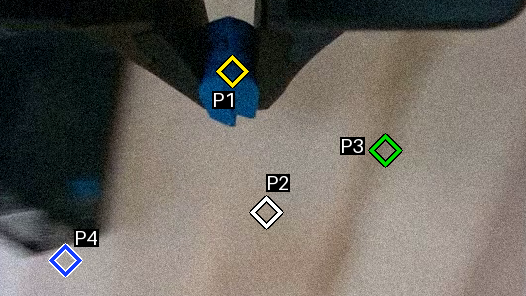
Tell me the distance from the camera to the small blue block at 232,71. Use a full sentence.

The range from the camera to the small blue block at 232,71 is 7.8 cm.

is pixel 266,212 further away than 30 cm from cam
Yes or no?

no

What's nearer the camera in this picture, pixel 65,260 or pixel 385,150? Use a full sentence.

Out of pixel 65,260 and pixel 385,150, closest to the camera is pixel 385,150.

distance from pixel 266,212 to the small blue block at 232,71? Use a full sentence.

The estimated distance from the small blue block at 232,71 to pixel 266,212 is 8.7 cm.

